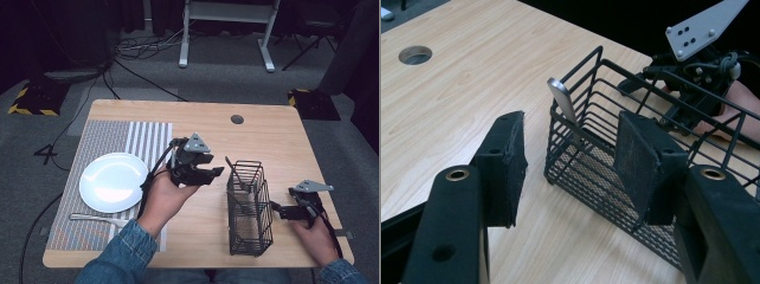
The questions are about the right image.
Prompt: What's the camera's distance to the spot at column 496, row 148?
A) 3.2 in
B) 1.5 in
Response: A)

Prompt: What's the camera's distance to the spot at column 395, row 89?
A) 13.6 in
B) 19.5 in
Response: A)

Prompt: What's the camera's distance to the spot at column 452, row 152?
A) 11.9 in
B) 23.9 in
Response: A)

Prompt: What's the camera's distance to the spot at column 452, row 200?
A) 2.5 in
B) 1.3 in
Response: A)

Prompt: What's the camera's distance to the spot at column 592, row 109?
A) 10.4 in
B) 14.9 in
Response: B)

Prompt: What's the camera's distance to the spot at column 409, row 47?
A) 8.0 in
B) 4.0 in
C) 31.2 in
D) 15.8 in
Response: D)

